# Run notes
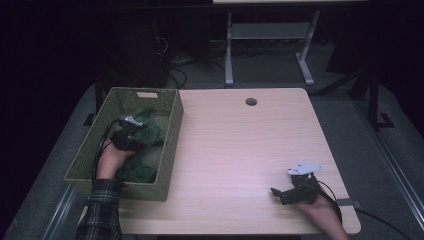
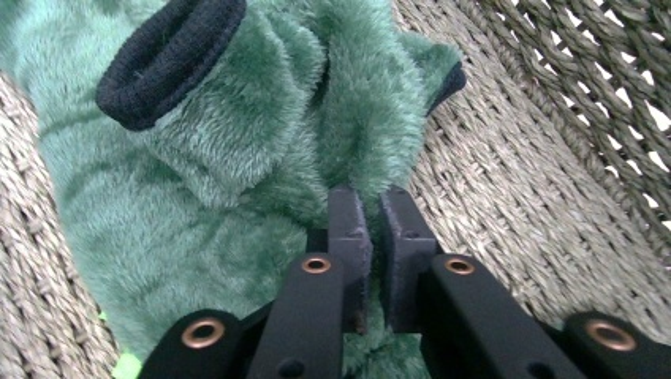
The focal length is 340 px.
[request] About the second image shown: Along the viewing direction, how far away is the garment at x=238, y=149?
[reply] 0.126 meters
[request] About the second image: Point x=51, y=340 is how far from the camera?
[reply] 0.134 meters
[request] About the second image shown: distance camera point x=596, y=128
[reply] 0.138 meters
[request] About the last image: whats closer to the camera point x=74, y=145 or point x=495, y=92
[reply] point x=74, y=145
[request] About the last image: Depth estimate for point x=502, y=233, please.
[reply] 0.143 meters
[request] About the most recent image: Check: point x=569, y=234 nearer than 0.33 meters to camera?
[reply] yep
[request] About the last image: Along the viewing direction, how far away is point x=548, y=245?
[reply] 0.143 meters
